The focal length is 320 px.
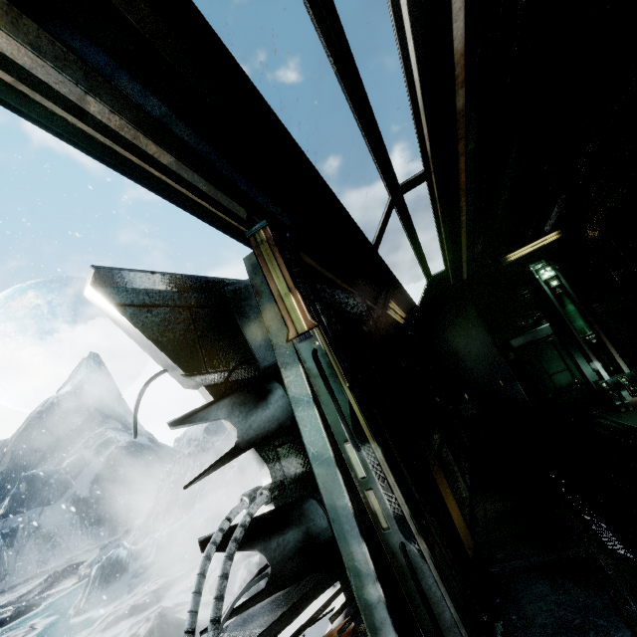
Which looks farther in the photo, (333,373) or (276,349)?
(276,349)

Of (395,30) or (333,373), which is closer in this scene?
(333,373)

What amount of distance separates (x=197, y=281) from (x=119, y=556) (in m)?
15.2

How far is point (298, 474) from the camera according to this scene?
2.05 meters

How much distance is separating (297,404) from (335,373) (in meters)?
0.34

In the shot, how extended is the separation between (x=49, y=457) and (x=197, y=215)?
65.7m

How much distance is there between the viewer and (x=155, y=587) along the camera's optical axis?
386 inches

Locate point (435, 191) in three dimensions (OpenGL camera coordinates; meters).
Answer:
(1.40, 1.52, -3.82)

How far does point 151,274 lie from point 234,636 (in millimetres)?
1805

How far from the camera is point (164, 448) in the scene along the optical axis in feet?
168

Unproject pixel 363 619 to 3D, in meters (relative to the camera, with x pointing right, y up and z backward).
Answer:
(0.20, -1.35, -1.43)

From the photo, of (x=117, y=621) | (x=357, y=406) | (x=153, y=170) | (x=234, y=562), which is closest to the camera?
(x=153, y=170)

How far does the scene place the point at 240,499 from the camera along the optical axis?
1.89m

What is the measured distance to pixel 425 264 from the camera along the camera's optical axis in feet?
19.4

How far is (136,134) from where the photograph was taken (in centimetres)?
118

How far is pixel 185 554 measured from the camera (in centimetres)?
1202

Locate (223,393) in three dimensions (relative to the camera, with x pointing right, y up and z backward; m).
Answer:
(-0.50, -0.40, -1.68)

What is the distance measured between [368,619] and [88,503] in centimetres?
4702

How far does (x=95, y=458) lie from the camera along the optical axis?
43.5 m

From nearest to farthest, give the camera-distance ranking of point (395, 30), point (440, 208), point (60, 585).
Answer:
point (395, 30), point (440, 208), point (60, 585)

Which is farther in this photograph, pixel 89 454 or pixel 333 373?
pixel 89 454

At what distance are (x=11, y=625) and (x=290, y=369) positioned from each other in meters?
21.6

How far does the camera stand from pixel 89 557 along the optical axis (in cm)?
2469
